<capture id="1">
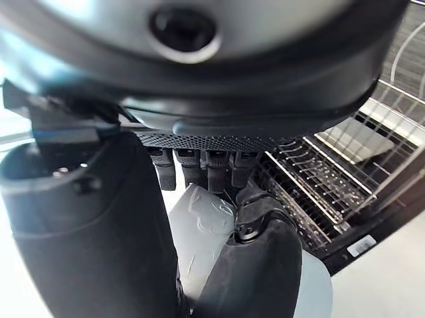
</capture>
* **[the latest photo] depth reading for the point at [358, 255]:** 11.7 in
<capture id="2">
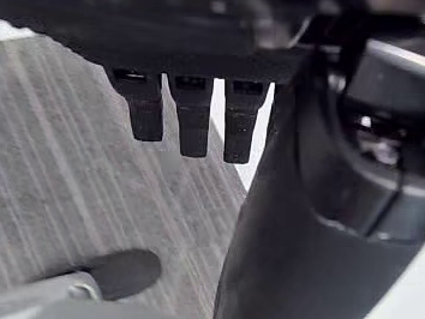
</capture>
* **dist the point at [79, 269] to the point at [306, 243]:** 24.0 in
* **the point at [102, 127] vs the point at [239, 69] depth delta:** 23.9 in
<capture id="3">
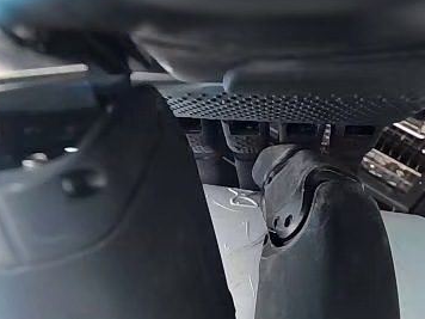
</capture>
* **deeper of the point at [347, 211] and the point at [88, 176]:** the point at [347, 211]
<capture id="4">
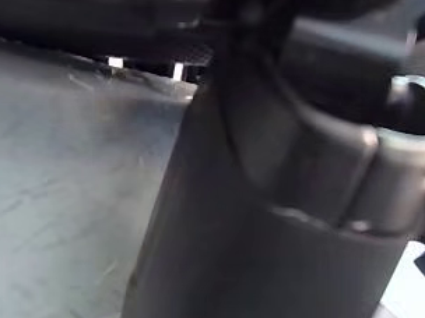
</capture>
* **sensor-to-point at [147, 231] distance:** 2.7 in
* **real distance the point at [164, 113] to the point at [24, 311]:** 1.7 in
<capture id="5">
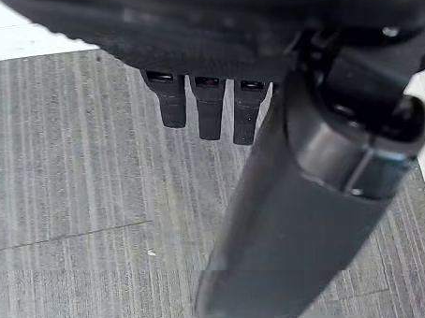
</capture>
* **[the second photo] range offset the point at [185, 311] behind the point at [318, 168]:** 22.7 in
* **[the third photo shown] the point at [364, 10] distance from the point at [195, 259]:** 2.1 in
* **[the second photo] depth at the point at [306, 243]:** 2.4 in
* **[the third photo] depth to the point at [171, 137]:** 2.6 in
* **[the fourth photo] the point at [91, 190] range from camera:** 2.9 in
